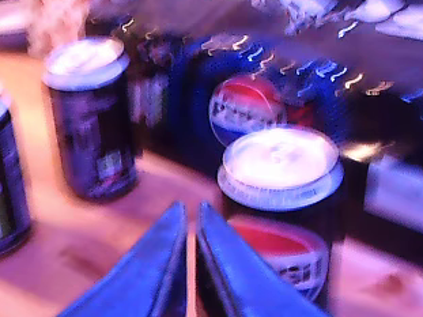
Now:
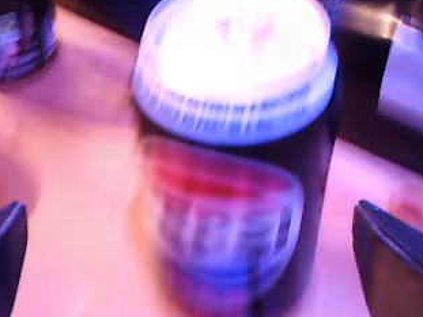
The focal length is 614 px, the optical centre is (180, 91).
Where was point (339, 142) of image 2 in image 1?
[348, 238]
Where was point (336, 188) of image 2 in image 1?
[350, 268]
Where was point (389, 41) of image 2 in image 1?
[368, 164]
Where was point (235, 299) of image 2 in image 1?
out of view
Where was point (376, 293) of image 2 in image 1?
on the gripper
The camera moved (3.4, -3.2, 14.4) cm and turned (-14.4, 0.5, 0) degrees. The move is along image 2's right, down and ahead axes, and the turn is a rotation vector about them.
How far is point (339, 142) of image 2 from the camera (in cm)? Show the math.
Match in image 1: (348, 238)
Lens distortion: small
Without the rotation = (348, 238) rotated by (14.4, -0.5, 0) degrees = (338, 81)
Disparity in y = 81 − 142 = -61 px
Pixels from centre = 81 − 91 = -10 px
Depth = (focal length × move down − pixels from centre × move ahead) ÷ disparity = (614 × (-3.2) − (-10) × 14.4) ÷ (-61) = (-1964.8 − (-144)) ÷ (-61) = -1820.8 ÷ (-61) = 29.8 cm
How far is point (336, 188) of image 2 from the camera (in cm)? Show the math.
Match in image 1: (350, 268)
Lens distortion: small
Without the rotation = (350, 268) rotated by (14.4, -0.5, 0) degrees = (338, 109)
Disparity in y = 109 − 188 = -79 px
Pixels from centre = 109 − 91 = 18 px
Depth = (focal length × move down − pixels from centre × move ahead) ÷ disparity = (614 × (-3.2) − 18 × 14.4) ÷ (-79) = (-1964.8 − 259.2) ÷ (-79) = -2224 ÷ (-79) = 28.2 cm
